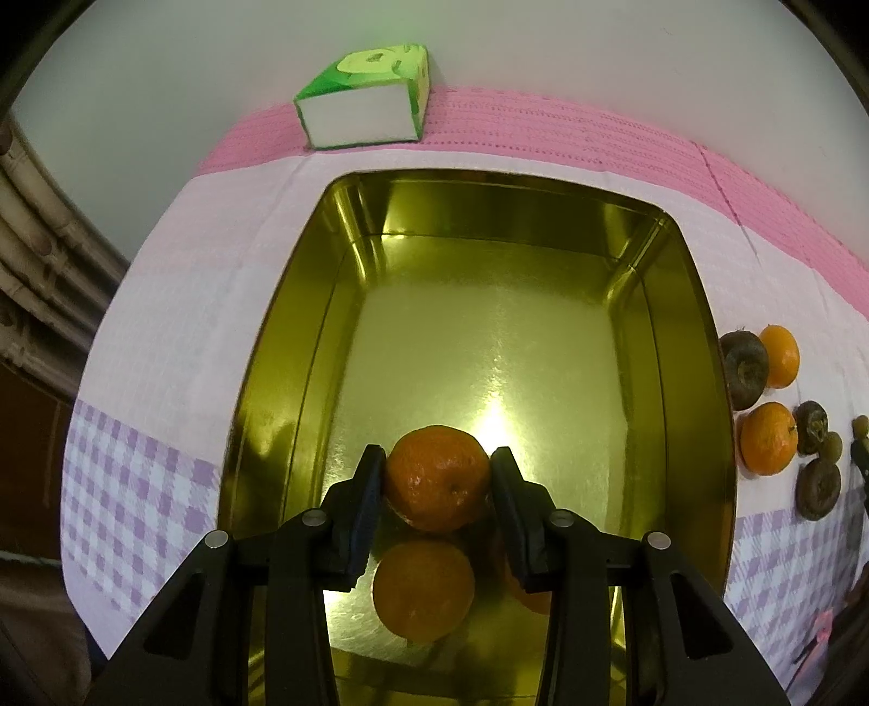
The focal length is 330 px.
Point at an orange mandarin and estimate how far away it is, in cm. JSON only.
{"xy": [438, 489], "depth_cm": 9.8}
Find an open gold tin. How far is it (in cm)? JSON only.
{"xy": [489, 326], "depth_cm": 15.6}
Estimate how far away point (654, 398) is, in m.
0.138
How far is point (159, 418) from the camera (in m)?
0.144
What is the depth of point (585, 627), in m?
0.042
